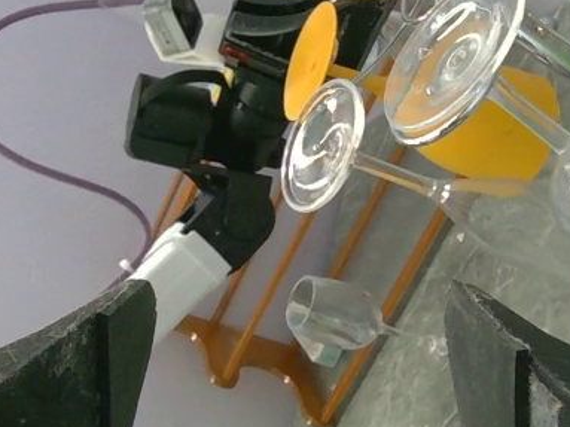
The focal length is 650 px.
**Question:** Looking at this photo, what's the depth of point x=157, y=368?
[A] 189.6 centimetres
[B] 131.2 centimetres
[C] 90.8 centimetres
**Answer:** C

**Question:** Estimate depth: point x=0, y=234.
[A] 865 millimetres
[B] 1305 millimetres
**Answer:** A

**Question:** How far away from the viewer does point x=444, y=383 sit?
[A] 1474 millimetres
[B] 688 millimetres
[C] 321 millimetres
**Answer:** B

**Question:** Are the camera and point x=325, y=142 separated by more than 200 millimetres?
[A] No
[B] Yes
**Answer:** B

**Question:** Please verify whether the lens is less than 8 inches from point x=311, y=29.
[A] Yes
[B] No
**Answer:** B

